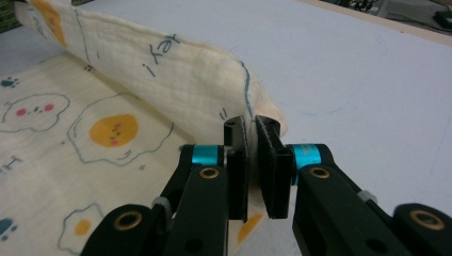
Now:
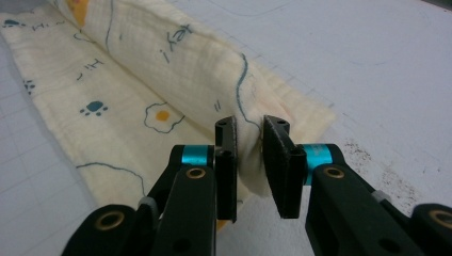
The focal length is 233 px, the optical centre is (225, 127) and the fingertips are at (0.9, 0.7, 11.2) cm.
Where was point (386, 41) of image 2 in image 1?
[343, 78]
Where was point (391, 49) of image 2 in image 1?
[349, 88]
